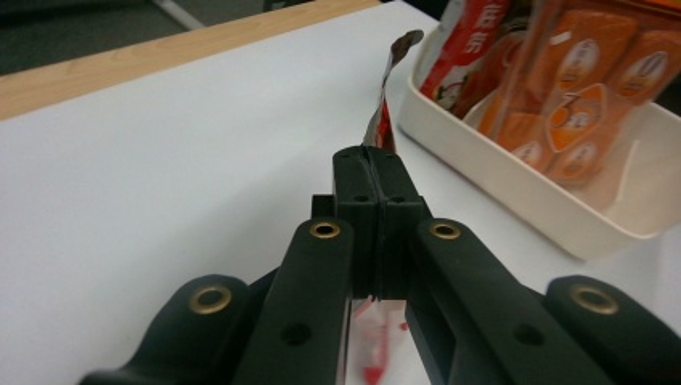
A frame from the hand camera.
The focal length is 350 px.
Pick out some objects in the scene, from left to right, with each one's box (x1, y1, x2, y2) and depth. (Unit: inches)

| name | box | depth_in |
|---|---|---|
| white plastic bin | [397, 79, 681, 260] | 12.2 |
| orange snack package | [479, 0, 681, 186] | 9.9 |

